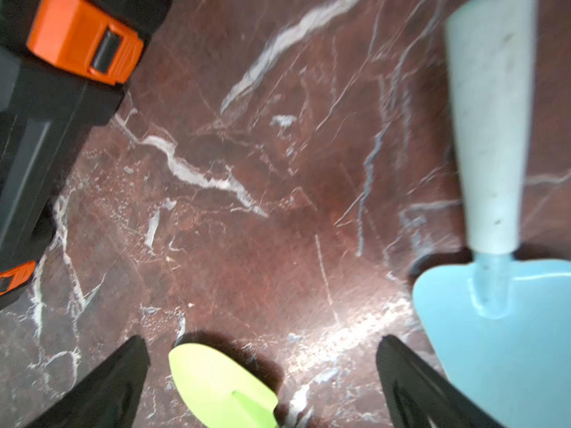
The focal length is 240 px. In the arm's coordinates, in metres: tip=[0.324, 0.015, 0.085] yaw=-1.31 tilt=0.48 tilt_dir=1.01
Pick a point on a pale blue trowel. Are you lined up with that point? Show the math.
Pale blue trowel: at (513, 318)
Going straight down, the gripper lands at: (299, 276)
Offset right in the image ≈ 0.114 m
Offset up in the image ≈ -0.007 m
Image right, in the arm's axes = (cos(yaw), sin(yaw)) = (cos(-1.31), sin(-1.31)) = (0.258, -0.966)
Image up, in the arm's axes = (-sin(yaw), cos(yaw)) = (0.966, 0.258)
Move = offset right · image right + offset up · image up = 0.114 · (0.258, -0.966) + (-0.007) · (0.966, 0.258) = (0.023, -0.112) m
Goal = tip + move = (0.324, 0.015) + (0.023, -0.112) = (0.347, -0.097) m
Distance to move = √(0.023² + (-0.112)²) = 0.114 m
Lined up (within 0.02 m)? 0.114 ≥ 0.02, so no
